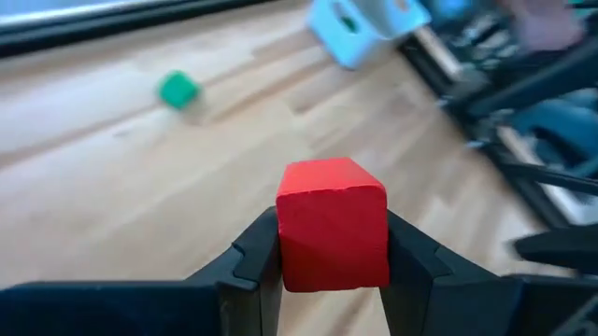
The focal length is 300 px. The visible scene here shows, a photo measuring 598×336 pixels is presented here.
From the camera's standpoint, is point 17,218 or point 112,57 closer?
point 17,218

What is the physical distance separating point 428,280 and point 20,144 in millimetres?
324

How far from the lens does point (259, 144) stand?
364 mm

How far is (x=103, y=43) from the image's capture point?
321 millimetres

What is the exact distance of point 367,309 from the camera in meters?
0.342

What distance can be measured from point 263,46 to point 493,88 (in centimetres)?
42.5

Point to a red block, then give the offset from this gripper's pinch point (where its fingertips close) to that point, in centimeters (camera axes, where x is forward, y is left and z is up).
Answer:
[333, 232], offset (-2.8, 0.1, 0.2)

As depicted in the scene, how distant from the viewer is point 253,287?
0.060 meters

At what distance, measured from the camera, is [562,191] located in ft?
2.288

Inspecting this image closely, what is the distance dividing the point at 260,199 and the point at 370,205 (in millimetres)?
263

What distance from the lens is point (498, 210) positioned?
1.820 ft

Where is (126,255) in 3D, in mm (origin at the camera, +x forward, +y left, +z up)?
(254, 148, -72)

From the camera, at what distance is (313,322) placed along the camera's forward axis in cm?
30.6

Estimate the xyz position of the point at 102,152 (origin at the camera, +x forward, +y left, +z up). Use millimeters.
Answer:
(277, 183, 17)

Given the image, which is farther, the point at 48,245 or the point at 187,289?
the point at 48,245

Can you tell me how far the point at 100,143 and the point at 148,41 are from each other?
0.143 metres

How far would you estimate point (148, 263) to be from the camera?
10.21 inches
